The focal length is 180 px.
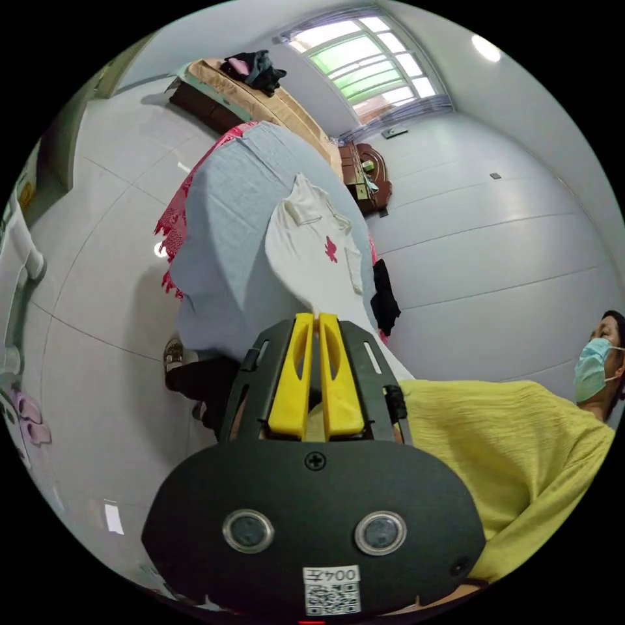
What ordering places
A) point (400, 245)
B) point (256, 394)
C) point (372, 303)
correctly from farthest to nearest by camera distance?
point (400, 245) > point (372, 303) > point (256, 394)

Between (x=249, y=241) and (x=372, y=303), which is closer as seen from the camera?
(x=249, y=241)

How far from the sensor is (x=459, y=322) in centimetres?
106.9

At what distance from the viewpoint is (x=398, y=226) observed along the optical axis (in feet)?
5.226

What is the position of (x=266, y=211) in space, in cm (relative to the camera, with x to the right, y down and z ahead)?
(-13.7, -29.5, 44.0)

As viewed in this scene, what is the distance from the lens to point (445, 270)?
3.980ft

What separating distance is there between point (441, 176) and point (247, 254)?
238.1cm

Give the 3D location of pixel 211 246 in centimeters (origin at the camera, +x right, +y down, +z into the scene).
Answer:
(-20.7, -14.2, 30.8)

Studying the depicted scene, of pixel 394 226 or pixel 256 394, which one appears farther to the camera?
pixel 394 226

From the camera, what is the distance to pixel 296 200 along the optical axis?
543mm

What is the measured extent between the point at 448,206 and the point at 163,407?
105.28 inches

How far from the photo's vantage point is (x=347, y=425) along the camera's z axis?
0.061 meters

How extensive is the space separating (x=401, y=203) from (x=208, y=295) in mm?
2122

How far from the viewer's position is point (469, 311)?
1040mm

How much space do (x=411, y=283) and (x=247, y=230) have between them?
138.2cm

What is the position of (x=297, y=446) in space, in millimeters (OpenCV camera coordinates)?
(-6, 40, 50)

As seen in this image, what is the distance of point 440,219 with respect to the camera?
1323 mm

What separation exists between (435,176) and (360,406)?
2.552 metres

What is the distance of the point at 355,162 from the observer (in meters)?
2.072

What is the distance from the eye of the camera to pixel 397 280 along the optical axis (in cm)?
147.2

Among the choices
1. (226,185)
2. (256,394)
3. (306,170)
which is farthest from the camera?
(306,170)

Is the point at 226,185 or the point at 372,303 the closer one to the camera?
the point at 226,185

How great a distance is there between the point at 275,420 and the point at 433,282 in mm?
1560
